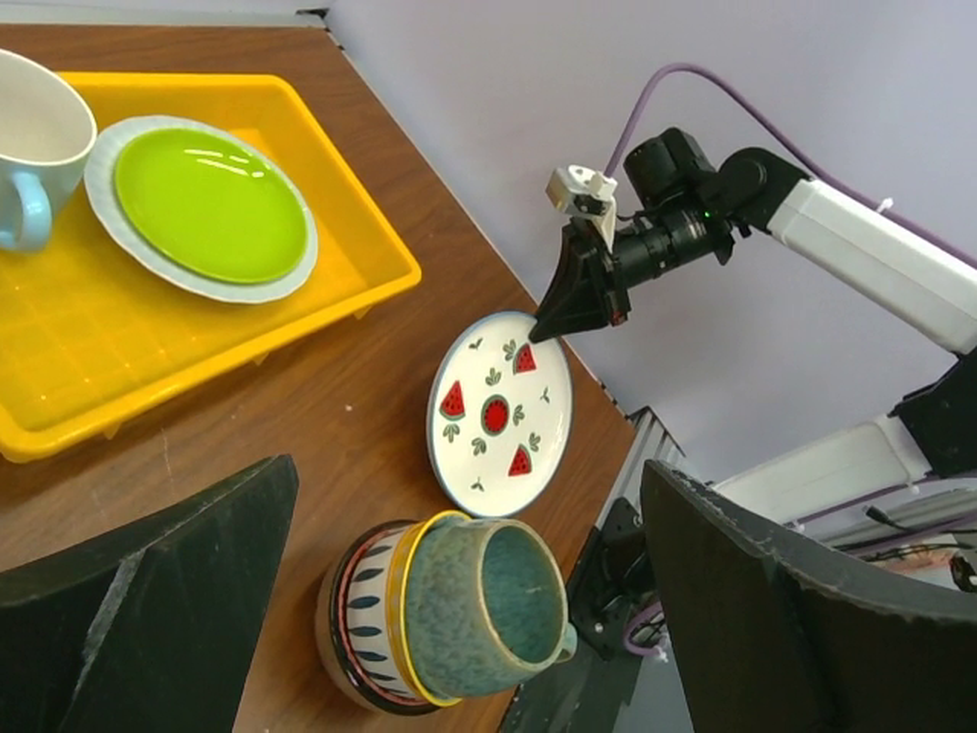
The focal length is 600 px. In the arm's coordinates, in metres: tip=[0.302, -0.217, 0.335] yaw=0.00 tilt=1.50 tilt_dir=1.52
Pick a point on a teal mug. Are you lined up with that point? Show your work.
Teal mug: at (486, 619)
Going straight down, the gripper lands at: (134, 667)
Error right in the picture ≈ 0.139 m
Error up in the picture ≈ 0.019 m
Picture right, in the arm's axes = (cos(yaw), sin(yaw)) = (cos(0.00), sin(0.00)) = (1.000, 0.000)
Picture up, in the arm's axes = (-sin(yaw), cos(yaw)) = (0.000, 1.000)
Move = error right × picture right + error up × picture up = 0.139 × (1.000, 0.000) + 0.019 × (0.000, 1.000) = (0.139, 0.019) m
Goal = tip + move = (0.302, -0.217) + (0.139, 0.019) = (0.441, -0.198) m
Length of the move = √(0.139² + 0.019²) = 0.140 m
Lined up (within 0.02 m)? 0.140 ≥ 0.02, so no
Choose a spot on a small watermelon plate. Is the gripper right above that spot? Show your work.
Small watermelon plate: at (499, 405)
Going straight down, the gripper lands at: (134, 667)
Error right in the picture ≈ 0.238 m
Error up in the picture ≈ 0.258 m
Picture right, in the arm's axes = (cos(yaw), sin(yaw)) = (cos(0.00), sin(0.00)) = (1.000, 0.000)
Picture up, in the arm's axes = (-sin(yaw), cos(yaw)) = (0.000, 1.000)
Move = error right × picture right + error up × picture up = 0.238 × (1.000, 0.000) + 0.258 × (0.000, 1.000) = (0.238, 0.258) m
Goal = tip + move = (0.302, -0.217) + (0.238, 0.258) = (0.540, 0.041) m
Length of the move = √(0.238² + 0.258²) = 0.351 m
Lined up (within 0.02 m)? 0.351 ≥ 0.02, so no
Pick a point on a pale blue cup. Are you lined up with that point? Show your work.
Pale blue cup: at (49, 130)
Going straight down, the gripper lands at: (134, 667)
Error right in the picture ≈ -0.162 m
Error up in the picture ≈ 0.272 m
Picture right, in the arm's axes = (cos(yaw), sin(yaw)) = (cos(0.00), sin(0.00)) = (1.000, 0.000)
Picture up, in the arm's axes = (-sin(yaw), cos(yaw)) = (0.000, 1.000)
Move = error right × picture right + error up × picture up = -0.162 × (1.000, 0.000) + 0.272 × (0.000, 1.000) = (-0.162, 0.272) m
Goal = tip + move = (0.302, -0.217) + (-0.162, 0.272) = (0.140, 0.055) m
Length of the move = √((-0.162)² + 0.272²) = 0.317 m
Lined up (within 0.02 m)? 0.317 ≥ 0.02, so no
